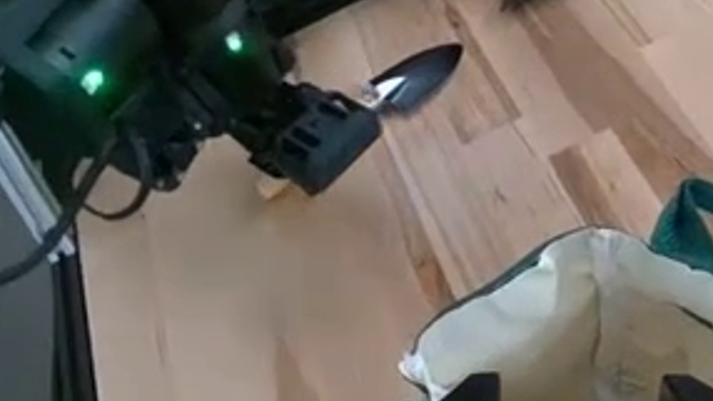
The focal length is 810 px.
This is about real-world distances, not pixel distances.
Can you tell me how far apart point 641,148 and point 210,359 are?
0.974 ft

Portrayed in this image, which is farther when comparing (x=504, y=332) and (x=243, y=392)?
(x=243, y=392)

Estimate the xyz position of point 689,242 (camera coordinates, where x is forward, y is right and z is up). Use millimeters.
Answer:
(281, 122, -15)

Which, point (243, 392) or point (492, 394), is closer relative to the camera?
point (492, 394)

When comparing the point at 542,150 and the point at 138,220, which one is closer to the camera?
the point at 542,150

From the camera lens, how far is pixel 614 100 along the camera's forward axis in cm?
50.6

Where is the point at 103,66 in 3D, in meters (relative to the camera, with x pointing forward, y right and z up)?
(0.382, -0.107, 0.057)

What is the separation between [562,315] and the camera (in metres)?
0.326

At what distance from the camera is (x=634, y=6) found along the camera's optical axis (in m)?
0.546

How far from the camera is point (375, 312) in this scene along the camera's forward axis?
489 mm

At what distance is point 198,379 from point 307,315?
0.254 feet

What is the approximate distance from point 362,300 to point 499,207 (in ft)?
0.333

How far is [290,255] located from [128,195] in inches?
6.17

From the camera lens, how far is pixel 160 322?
55.1cm

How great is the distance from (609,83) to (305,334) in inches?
9.96

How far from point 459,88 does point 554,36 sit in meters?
0.076

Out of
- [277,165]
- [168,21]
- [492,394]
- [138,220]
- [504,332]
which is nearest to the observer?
[492,394]

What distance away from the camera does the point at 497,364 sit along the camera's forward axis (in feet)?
1.026

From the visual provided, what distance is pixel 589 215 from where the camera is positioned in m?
0.469

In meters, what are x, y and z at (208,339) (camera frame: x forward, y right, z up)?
(0.528, -0.090, -0.089)

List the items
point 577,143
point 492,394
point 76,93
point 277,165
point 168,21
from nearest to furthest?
point 492,394
point 76,93
point 168,21
point 277,165
point 577,143

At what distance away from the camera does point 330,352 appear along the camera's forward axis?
1.596ft

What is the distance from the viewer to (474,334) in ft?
0.995
